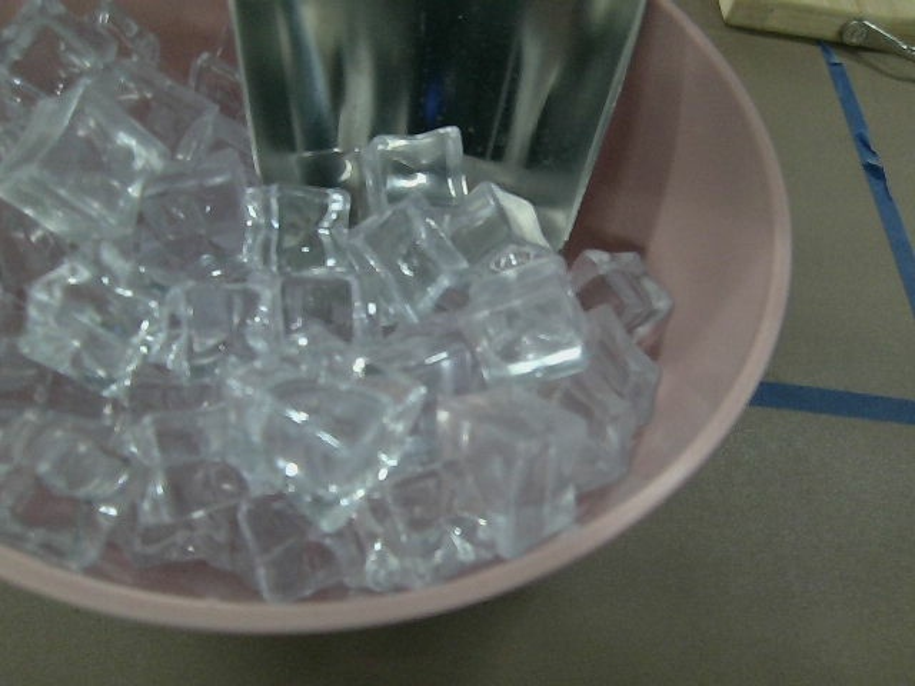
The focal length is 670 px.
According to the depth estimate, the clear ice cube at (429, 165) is 19.6 centimeters from the camera.
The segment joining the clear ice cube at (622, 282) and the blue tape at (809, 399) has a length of 10.8 centimeters.
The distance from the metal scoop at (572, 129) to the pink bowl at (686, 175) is 3.6 centimeters.
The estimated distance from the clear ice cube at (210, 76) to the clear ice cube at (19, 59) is 4.8 centimeters.
